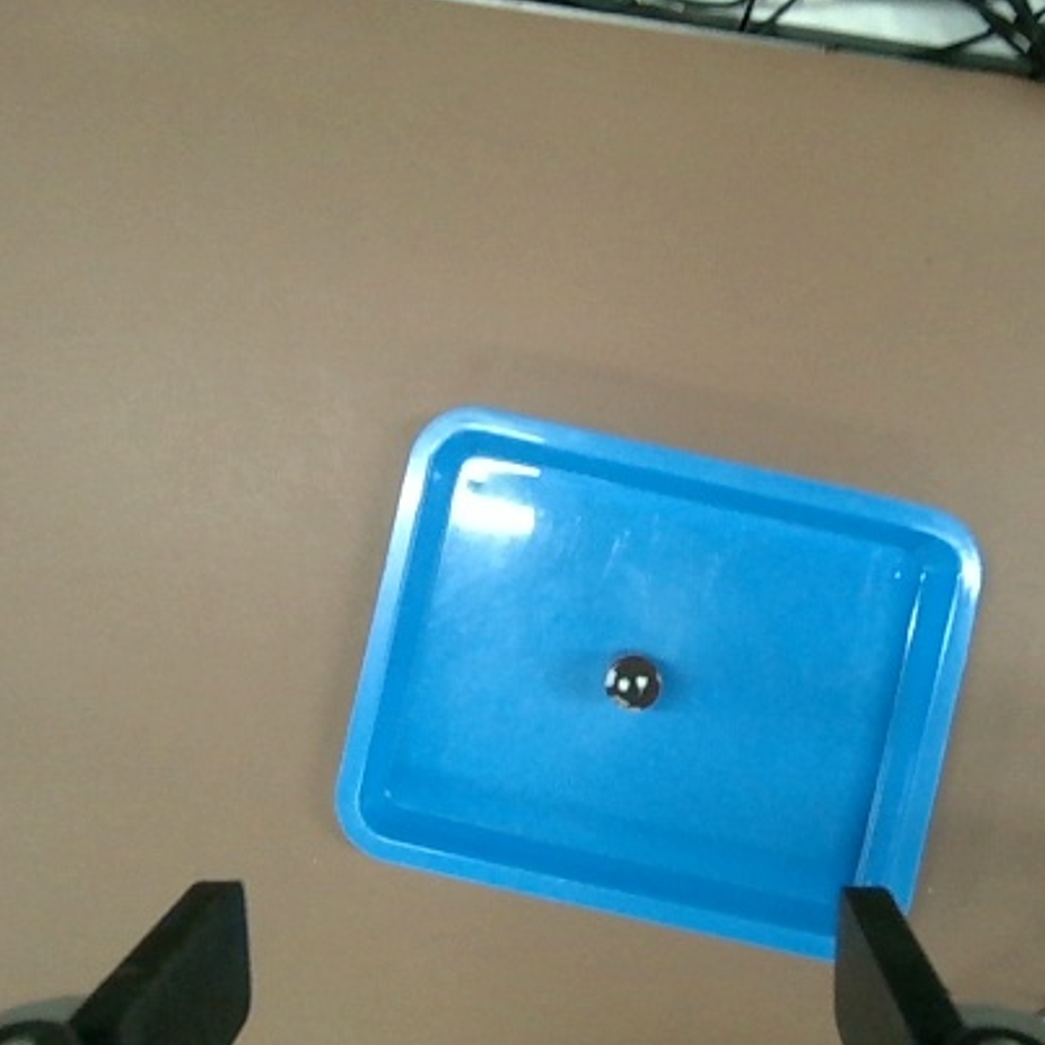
[request] Give your best guess for how wide the blue tray is. I need it in cm. Roughly is fine. Don't use digits.
[reply] thirty-three centimetres
[request] depth of the blue tray
I need it in cm. Roughly is fine. Don't use digits.
[reply] sixty centimetres
